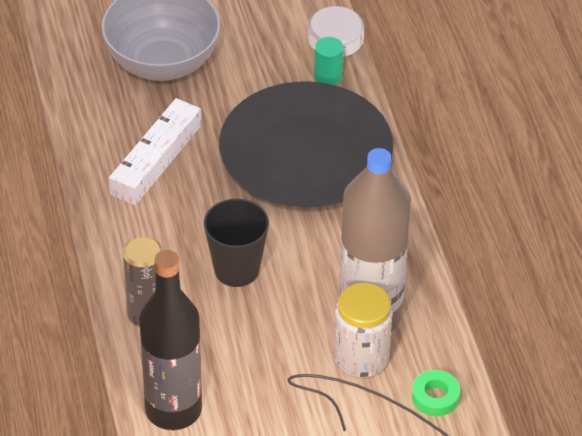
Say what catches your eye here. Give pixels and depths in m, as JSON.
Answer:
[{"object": "can", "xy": [337, 27], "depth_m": 3.444}]

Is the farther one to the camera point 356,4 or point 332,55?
point 356,4

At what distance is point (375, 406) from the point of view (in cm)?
301.0

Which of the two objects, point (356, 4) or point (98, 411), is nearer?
point (98, 411)

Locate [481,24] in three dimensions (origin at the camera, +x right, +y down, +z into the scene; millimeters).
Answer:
(387, -394, 4609)

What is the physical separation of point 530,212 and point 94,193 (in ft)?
4.09

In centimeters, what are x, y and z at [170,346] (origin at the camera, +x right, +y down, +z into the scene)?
(-15.1, 16.1, 284.9)

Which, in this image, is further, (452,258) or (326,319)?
(452,258)

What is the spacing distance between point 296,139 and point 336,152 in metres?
0.06

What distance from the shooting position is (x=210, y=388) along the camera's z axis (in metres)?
3.03

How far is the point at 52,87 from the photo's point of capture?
3.40 meters

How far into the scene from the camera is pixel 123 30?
135.71 inches

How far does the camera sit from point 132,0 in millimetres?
3448

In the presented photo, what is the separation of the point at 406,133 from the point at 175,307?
1.64m

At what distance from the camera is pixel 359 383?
3.04m

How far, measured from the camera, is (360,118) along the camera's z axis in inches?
131.75

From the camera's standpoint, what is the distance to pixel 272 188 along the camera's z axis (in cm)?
325.5

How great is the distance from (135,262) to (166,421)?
214 mm
